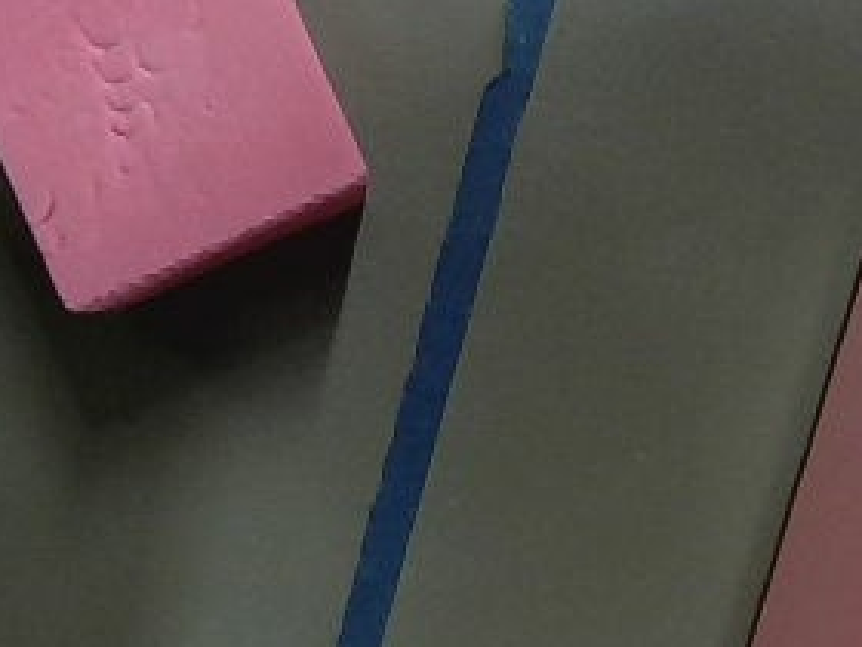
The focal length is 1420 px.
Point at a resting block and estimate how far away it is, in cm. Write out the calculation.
Pixel: (140, 63)
Endpoints: (0, 162), (303, 31)
Apparent span = √((303 - 0)² + (162 - 31)²) = 330 px
Physical span ≈ 5.6 cm
Distance = focal length × physical span / apparent span = 1420 × 5.6 / 330 = 24.1 cm
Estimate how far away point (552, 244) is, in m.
0.30
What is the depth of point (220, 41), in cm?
24.4
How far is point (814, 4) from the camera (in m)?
0.30
